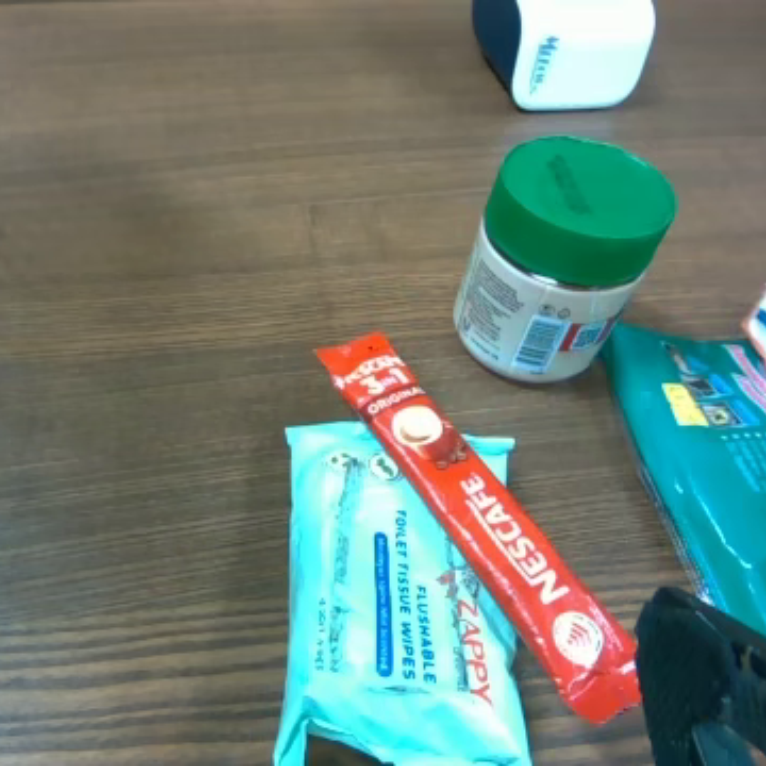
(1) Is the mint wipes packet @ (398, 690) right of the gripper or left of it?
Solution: right
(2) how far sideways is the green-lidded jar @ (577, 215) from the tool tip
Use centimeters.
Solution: right by 10.5 cm
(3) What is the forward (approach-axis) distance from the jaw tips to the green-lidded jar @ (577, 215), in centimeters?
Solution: 17.8 cm
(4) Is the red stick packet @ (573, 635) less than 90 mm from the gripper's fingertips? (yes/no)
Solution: no
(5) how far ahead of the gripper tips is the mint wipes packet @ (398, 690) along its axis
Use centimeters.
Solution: 6.2 cm
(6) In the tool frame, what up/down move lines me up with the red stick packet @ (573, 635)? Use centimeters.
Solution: down by 8.1 cm
